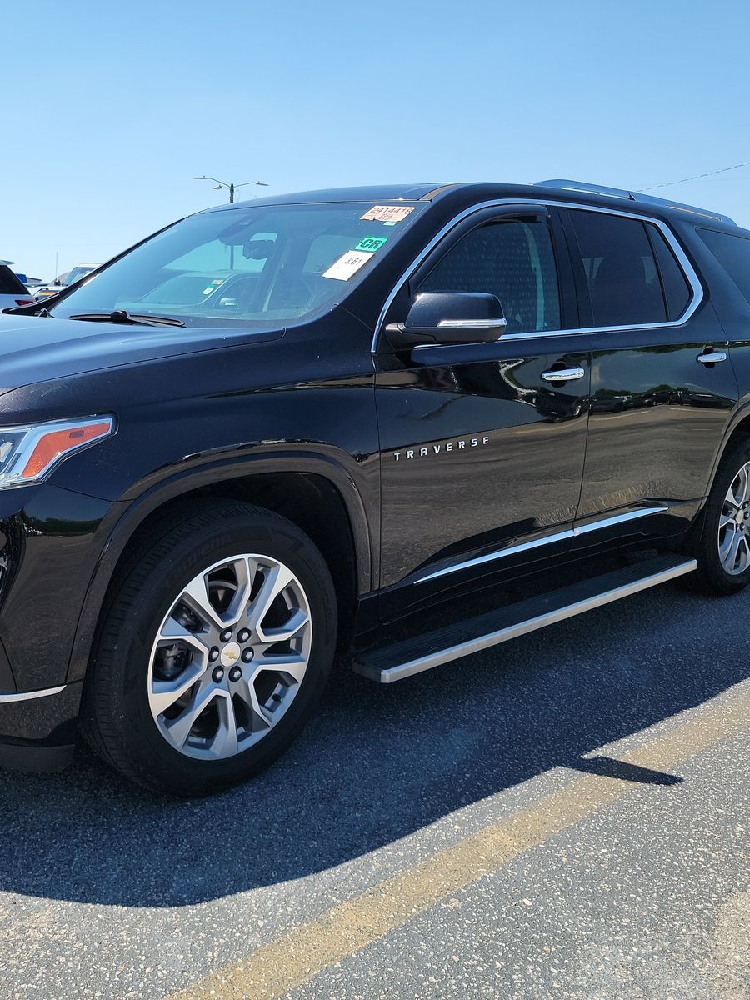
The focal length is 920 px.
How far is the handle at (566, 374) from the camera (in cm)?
318.7
